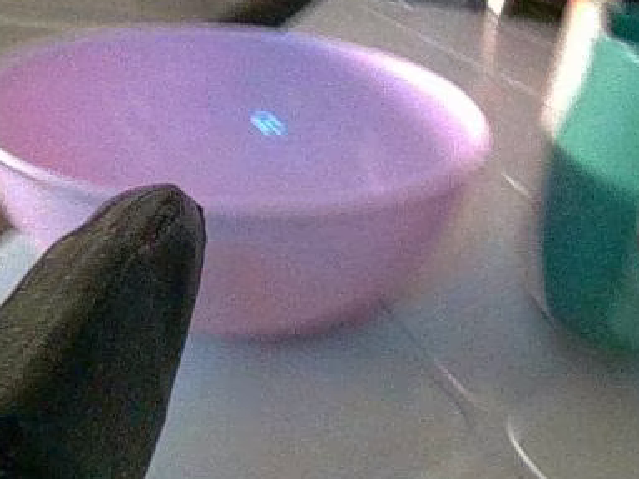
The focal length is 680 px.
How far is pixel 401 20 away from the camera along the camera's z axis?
0.577 m

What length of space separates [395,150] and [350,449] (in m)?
0.107

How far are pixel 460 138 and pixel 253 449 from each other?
10.8cm

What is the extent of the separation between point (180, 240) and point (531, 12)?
60.9 cm

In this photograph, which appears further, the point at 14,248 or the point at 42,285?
the point at 14,248

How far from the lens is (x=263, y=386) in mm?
189

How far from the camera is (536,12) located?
614mm

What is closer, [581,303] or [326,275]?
[326,275]

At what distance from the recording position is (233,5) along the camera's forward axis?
21.14 inches

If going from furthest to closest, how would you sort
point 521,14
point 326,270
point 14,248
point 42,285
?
1. point 521,14
2. point 14,248
3. point 326,270
4. point 42,285

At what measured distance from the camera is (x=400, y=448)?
17.4 centimetres

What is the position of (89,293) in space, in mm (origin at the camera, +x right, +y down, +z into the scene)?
(-23, 5, 70)

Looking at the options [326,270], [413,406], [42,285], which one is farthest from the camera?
[413,406]

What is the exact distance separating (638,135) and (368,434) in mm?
103

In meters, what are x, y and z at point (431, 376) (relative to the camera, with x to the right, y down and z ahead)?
(0.033, 0.040, 0.196)

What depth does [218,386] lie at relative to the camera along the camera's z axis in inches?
7.37

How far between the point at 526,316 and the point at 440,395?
0.169 ft

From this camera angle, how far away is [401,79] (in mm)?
241

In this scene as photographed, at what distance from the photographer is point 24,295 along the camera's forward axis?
2.77 inches

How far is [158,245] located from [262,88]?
180 millimetres

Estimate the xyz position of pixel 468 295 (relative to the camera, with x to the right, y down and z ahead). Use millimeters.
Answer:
(52, 19, 231)

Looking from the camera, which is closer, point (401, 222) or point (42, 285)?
point (42, 285)

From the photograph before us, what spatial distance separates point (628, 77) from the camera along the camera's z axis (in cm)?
16.2
